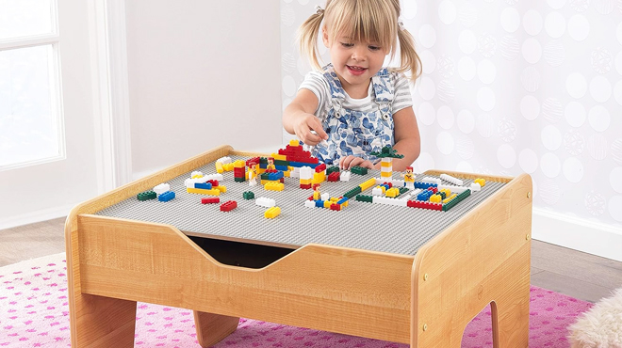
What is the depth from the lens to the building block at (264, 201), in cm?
262.0
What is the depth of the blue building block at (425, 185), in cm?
276.5
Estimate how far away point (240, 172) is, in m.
2.83
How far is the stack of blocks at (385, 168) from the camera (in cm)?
282.6
